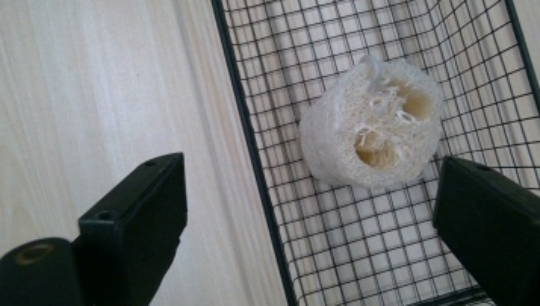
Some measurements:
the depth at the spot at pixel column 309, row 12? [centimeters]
The camera is separated from the spot at pixel column 309, row 12 by 23.8 cm.
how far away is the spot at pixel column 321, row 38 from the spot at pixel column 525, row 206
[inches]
A string stretched from the spot at pixel column 525, row 206 to the spot at pixel column 321, row 38 would measure 7.7 in.
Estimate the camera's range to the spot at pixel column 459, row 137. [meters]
The depth of the spot at pixel column 459, row 137 is 0.233 m.
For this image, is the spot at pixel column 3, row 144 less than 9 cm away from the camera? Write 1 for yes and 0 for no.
0
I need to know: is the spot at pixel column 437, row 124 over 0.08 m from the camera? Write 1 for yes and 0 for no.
1
